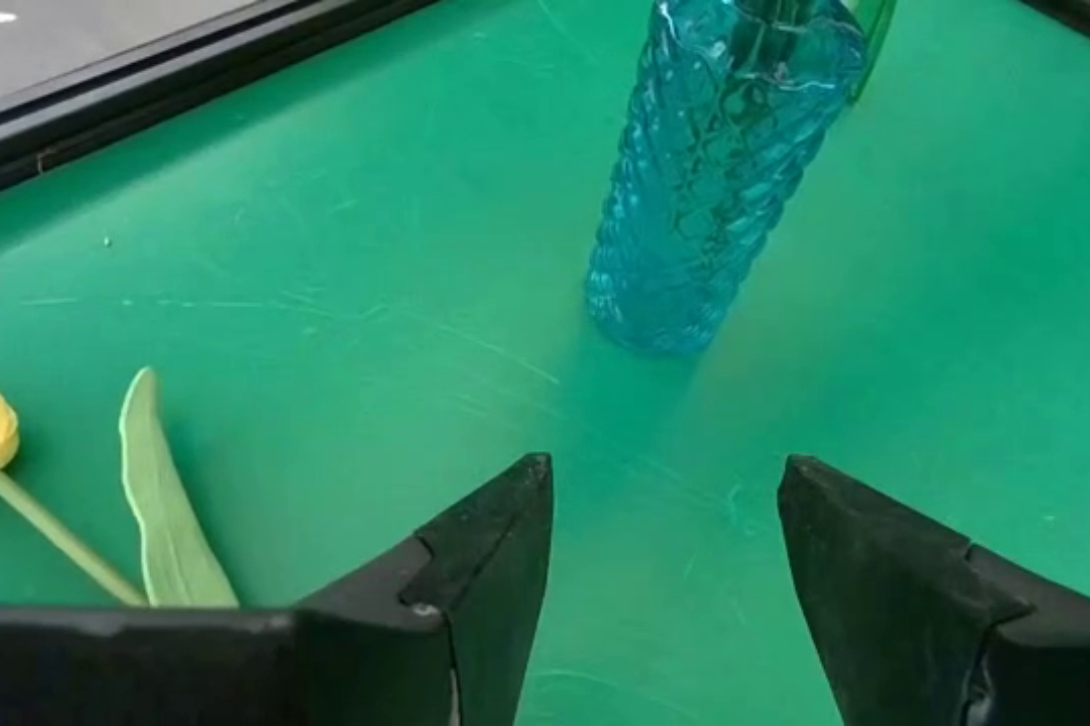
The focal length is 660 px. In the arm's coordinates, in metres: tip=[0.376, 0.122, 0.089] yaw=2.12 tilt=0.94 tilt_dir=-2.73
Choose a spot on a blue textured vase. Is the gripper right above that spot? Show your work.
Blue textured vase: pixel (749, 61)
Where the gripper would land: (567, 609)
Offset right in the picture: about 0.021 m
Offset up in the picture: about 0.093 m
Picture right, in the arm's axes = (cos(yaw), sin(yaw)) = (cos(2.12), sin(2.12)) = (-0.522, 0.853)
Picture up, in the arm's axes = (-sin(yaw), cos(yaw)) = (-0.853, -0.522)
Move = offset right * picture right + offset up * picture up = 0.021 * (-0.522, 0.853) + 0.093 * (-0.853, -0.522) = (-0.090, -0.031) m
Target = tip + move = (0.376, 0.122) + (-0.090, -0.031) = (0.286, 0.091) m
Distance to move = sqrt((-0.090)^2 + (-0.031)^2) = 0.095 m
Lined up (within 0.02 m)? 0.095 >= 0.02, so no
